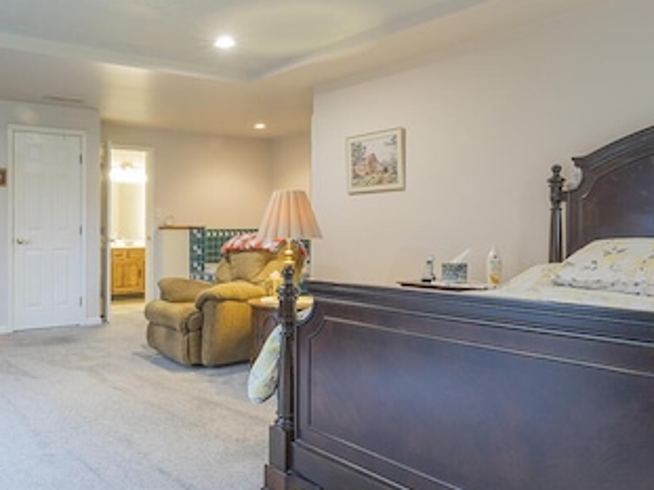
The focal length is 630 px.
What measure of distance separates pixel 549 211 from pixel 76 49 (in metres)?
3.50

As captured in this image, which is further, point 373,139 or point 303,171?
point 303,171

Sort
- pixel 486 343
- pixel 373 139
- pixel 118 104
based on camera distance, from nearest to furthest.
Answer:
pixel 486 343, pixel 373 139, pixel 118 104

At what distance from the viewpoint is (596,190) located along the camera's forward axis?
11.9ft

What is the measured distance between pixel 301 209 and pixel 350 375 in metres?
2.07

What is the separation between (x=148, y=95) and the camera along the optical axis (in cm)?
596

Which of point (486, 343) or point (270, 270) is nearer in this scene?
point (486, 343)

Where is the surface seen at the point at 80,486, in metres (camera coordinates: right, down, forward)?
(-1.02, 1.00, 2.46)

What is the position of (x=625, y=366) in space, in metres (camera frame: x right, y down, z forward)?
(0.71, 0.30, 1.56)

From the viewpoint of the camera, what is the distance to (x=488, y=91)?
4.31 meters

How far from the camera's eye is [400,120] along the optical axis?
4.90 m

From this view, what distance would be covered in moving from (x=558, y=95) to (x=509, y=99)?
330mm

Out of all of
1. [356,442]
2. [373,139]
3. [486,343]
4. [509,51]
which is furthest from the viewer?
[373,139]

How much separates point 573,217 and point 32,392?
11.4ft

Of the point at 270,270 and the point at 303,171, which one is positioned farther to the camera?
the point at 303,171

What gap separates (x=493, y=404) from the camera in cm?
183

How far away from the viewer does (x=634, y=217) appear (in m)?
3.43

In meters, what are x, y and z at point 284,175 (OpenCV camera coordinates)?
(-0.60, -0.94, 8.70)

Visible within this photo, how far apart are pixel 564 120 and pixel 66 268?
5038 mm

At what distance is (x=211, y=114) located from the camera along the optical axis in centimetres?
697

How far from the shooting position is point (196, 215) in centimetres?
831

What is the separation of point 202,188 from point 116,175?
2.22 metres

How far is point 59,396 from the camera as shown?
3.82m
